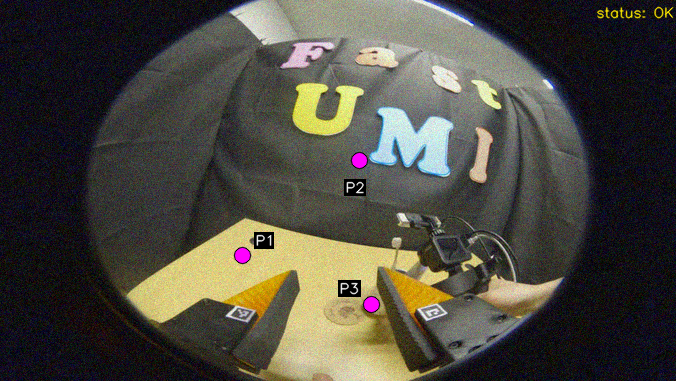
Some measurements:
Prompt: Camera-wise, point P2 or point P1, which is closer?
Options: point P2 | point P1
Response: point P1

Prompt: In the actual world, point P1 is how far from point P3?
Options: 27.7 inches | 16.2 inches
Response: 16.2 inches

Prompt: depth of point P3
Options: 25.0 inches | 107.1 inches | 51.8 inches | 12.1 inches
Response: 12.1 inches

